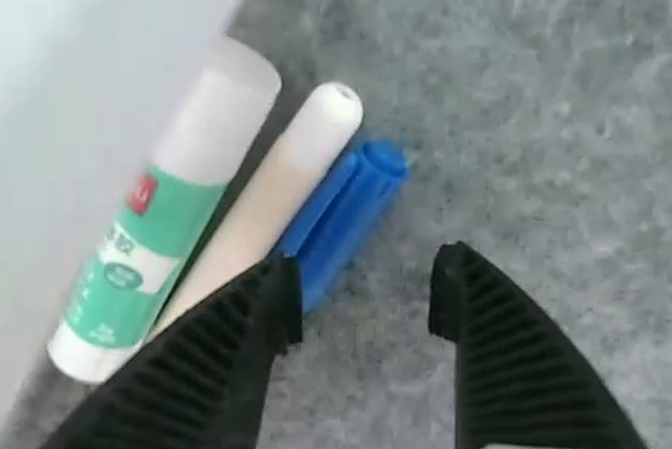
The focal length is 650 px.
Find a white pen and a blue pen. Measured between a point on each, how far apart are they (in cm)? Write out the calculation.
White pen: pixel (294, 164), depth ≈ 12.8 cm
Blue pen: pixel (343, 213), depth ≈ 13.5 cm
Difference in the image plane ≈ 1.4 cm
Depth difference = 13.5 - 12.8 = 0.7 cm
Total distance = √(difference in the image plane² + depth difference²) = √(1.4² + 0.7²) = 1.6 cm
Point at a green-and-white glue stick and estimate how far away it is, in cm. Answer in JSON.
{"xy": [160, 235], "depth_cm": 12.6}
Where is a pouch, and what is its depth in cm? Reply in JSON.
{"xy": [60, 7], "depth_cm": 11.7}
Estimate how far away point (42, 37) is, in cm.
12.0
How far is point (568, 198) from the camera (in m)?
0.13
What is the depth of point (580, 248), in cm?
13.6
